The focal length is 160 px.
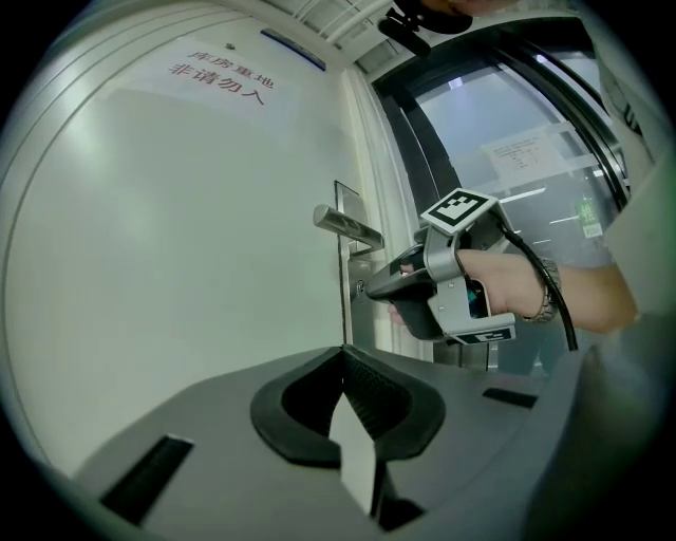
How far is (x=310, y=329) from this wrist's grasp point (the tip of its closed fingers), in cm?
9.9

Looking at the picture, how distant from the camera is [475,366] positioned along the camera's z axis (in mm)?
431

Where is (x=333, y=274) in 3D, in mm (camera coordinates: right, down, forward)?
(-8, 7, 239)

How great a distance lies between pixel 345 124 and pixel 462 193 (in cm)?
39.9

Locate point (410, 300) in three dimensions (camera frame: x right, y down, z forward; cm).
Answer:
(8.7, 3.8, 18.2)

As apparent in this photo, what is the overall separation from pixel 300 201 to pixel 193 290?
6.80 inches

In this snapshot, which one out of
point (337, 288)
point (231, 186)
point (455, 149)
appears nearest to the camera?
point (231, 186)

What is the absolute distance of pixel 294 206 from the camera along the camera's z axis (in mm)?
207

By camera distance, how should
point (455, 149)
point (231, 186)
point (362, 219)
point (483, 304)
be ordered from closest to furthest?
point (483, 304), point (231, 186), point (362, 219), point (455, 149)

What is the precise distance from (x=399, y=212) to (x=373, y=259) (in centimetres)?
14.1

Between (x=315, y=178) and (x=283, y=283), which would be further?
(x=315, y=178)

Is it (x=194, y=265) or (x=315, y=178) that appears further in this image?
(x=315, y=178)

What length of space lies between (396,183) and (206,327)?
46.2 centimetres

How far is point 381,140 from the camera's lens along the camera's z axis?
39.0 centimetres

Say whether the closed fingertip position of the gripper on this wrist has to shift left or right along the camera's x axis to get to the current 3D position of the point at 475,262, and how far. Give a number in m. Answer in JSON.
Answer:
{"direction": "right", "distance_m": 0.120}

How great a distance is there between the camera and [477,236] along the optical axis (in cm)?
13.7

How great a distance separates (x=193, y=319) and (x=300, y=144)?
295mm

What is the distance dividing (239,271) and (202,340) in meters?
0.076

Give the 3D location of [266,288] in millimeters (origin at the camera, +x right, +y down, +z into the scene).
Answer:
(-79, 21, 166)

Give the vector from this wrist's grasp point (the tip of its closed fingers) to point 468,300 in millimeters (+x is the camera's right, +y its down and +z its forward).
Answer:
(99, -28, -1)

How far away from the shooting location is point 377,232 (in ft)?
0.707

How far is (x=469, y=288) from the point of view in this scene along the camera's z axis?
118 millimetres

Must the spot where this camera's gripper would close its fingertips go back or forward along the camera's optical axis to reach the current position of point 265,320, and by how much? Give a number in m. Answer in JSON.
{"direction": "forward", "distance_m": 0.049}

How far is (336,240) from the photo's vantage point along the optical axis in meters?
0.254

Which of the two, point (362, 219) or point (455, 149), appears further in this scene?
point (455, 149)

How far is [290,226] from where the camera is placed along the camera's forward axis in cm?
20.0

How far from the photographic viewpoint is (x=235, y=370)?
0.125 meters
